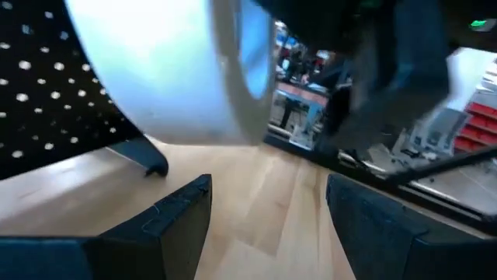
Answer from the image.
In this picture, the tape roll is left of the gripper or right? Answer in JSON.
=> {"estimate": "left"}
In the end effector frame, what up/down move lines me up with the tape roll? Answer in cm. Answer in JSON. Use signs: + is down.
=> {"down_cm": -5}
